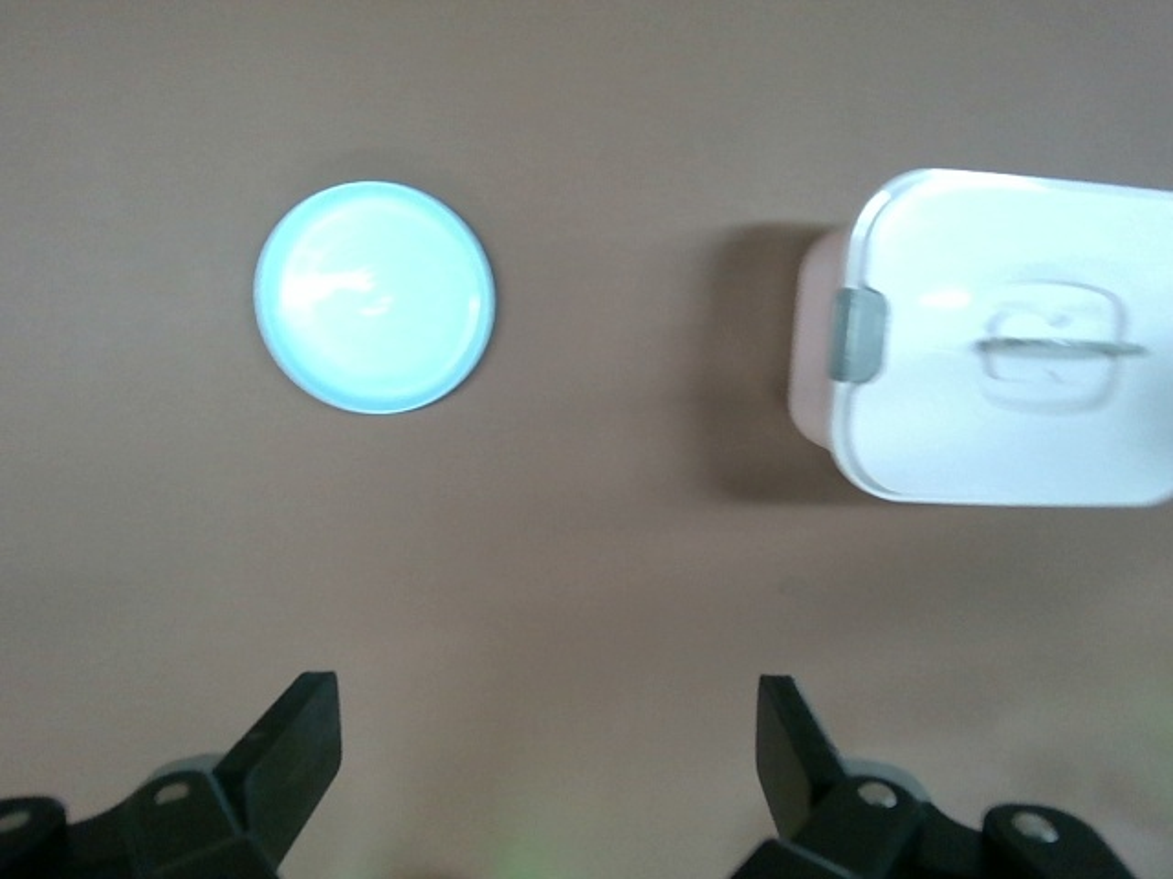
From the lens, the blue plate is about 58.3 cm away.
The blue plate measures 19.2 cm across.
The z-distance from the camera to the box is 51.5 cm.
The 3D distance between the blue plate at pixel (376,299) and the box at pixel (999,337) comes to 48.2 cm.
